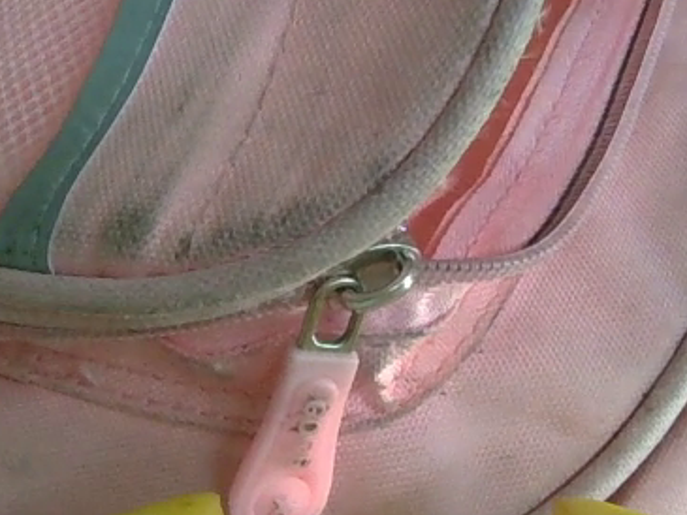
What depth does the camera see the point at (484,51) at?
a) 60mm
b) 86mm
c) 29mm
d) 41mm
b)
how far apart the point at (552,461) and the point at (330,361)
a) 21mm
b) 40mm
b)
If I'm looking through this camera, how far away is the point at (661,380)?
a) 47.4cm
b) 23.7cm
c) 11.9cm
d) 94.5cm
c)
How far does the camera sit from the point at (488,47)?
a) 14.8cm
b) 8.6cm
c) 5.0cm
b)
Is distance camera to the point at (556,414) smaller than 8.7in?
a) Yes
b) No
a)
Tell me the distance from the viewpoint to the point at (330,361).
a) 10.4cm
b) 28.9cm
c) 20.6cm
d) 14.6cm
a)
